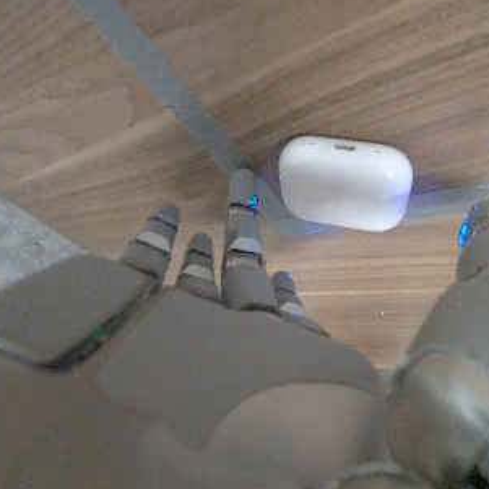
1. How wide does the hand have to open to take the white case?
1.5 inches.
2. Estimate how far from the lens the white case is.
6.0 inches.
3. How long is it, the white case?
2.2 inches.
